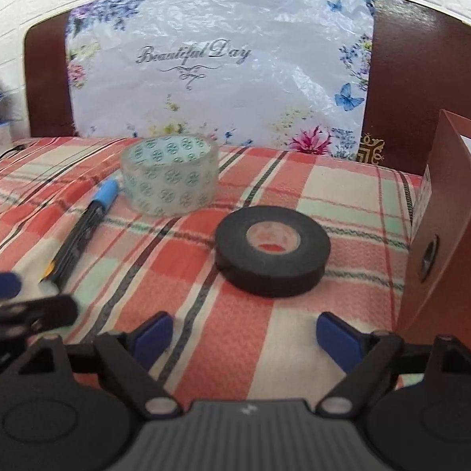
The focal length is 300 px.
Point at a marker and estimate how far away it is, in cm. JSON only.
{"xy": [58, 272], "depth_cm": 16.1}
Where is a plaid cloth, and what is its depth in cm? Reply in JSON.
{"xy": [237, 345], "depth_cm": 14.6}
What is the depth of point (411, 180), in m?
0.311
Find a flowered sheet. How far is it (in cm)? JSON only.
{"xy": [246, 61], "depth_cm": 32.3}
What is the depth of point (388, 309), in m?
0.167
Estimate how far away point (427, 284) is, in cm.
11.9
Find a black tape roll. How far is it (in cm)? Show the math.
Pixel: (273, 252)
Endpoints: (215, 251), (329, 251)
Apparent size = 329 - 215 = 114 px
Physical size ≈ 7.2 cm
Depth = focal length · physical size / apparent size = 300 · 7.2 / 114 = 18.9 cm
